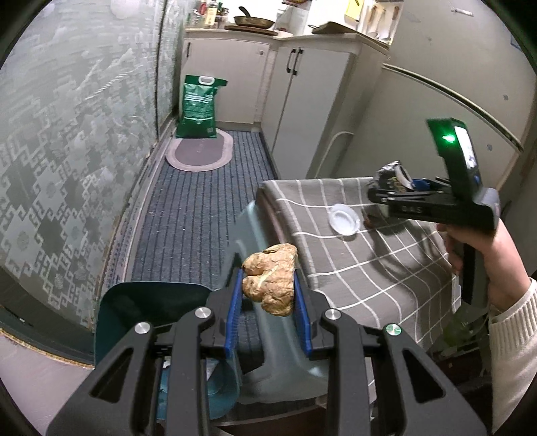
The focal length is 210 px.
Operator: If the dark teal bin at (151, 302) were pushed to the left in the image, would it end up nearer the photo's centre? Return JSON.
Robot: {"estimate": "no"}
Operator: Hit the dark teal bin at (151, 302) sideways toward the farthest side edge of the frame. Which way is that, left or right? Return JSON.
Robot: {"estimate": "right"}
